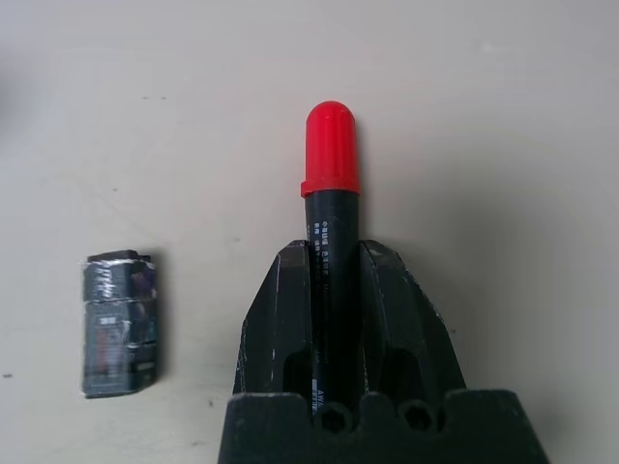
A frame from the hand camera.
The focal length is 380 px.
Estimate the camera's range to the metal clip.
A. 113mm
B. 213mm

A. 113mm

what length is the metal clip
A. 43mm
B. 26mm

A. 43mm

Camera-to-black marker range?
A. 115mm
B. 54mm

A. 115mm

